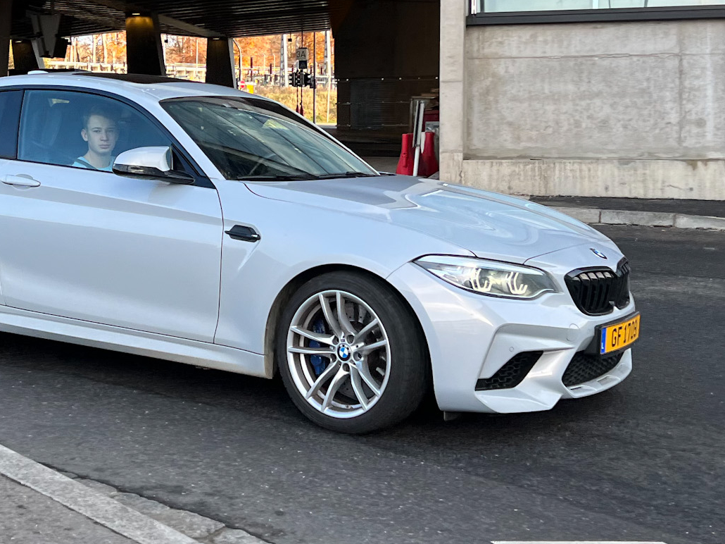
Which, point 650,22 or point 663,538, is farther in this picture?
point 650,22

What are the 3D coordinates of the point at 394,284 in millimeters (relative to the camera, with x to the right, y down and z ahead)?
(118, 44, 5147)

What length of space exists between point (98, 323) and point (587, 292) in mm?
2151

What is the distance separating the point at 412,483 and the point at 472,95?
12.9 metres

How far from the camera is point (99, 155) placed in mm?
6047

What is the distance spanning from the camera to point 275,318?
5.48 meters

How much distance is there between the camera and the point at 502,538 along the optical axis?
14.0 ft

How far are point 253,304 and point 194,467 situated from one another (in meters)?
0.89

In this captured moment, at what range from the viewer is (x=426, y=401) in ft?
18.4

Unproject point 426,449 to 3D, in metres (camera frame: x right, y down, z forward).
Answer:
(0.24, 0.67, 5.22)

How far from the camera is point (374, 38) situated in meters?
55.5

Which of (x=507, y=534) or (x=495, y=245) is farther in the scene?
(x=495, y=245)

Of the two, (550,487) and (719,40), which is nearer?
(550,487)

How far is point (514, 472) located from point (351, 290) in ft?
3.01

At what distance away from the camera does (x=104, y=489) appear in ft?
14.7

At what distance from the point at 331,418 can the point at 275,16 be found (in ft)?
218

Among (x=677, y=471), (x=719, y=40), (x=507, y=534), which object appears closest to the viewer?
(x=507, y=534)

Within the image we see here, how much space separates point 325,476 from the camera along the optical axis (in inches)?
189

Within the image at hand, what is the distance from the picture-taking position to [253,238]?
5.47 m

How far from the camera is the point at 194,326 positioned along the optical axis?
18.6 ft

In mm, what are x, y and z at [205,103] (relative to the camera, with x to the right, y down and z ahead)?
(-760, -816, 6330)

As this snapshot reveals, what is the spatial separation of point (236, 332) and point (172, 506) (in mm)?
1273

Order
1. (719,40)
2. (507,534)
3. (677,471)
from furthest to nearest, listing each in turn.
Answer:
1. (719,40)
2. (677,471)
3. (507,534)
